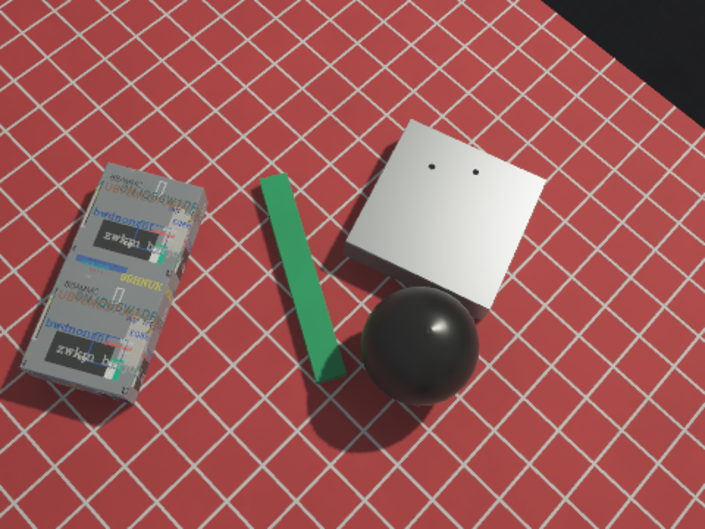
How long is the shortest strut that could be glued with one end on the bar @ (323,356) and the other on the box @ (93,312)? 3.5 cm
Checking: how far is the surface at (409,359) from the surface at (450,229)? 10.4 cm
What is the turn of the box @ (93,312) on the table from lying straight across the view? 75°
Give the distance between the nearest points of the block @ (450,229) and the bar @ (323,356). 2.1 cm
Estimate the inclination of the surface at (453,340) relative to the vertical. 65°
